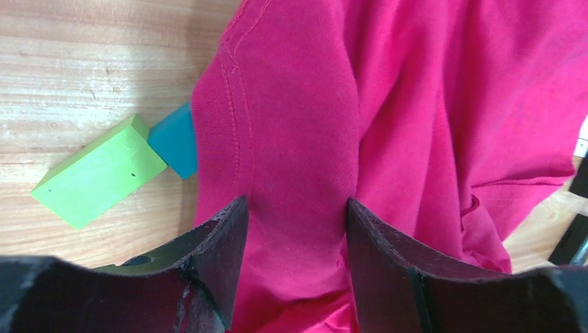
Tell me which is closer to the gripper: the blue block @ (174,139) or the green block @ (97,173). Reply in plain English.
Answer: That's the blue block.
